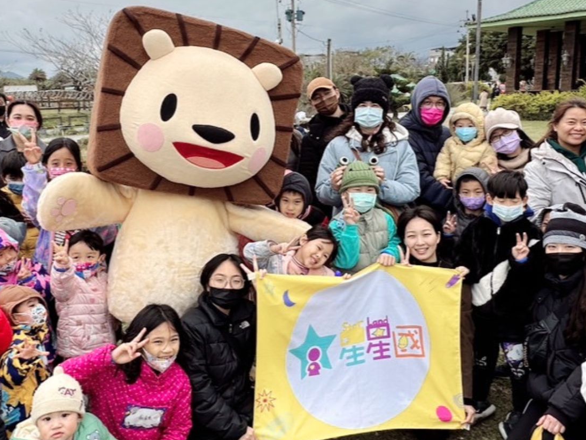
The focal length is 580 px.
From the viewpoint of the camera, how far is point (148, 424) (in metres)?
3.08

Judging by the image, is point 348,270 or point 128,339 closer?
point 128,339

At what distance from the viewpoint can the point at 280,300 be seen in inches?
142

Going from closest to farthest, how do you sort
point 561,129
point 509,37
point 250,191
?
point 250,191 → point 561,129 → point 509,37

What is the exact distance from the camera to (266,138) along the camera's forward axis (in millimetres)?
3430

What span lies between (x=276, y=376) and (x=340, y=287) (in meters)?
0.69

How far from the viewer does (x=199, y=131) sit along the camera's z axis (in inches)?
124

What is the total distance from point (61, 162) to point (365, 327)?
238 centimetres

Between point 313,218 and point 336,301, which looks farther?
point 313,218

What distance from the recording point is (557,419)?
318cm

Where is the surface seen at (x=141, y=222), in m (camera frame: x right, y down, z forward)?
(-0.91, 0.02, 3.44)

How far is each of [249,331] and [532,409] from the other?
184 centimetres

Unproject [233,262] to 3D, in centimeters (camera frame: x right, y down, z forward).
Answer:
(-35, 25, 338)

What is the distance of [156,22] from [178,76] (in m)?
0.36

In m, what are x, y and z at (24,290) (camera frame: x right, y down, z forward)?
(-1.56, 0.41, 3.29)

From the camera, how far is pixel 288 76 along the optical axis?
3.63m

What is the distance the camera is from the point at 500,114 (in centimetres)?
525

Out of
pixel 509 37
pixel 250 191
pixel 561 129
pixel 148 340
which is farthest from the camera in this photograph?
pixel 509 37

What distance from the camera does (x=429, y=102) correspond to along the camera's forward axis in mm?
5329

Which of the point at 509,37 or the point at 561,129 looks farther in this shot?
the point at 509,37

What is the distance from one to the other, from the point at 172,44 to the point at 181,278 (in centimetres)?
133

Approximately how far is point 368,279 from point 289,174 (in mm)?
1089

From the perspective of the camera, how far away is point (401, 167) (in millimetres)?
4536
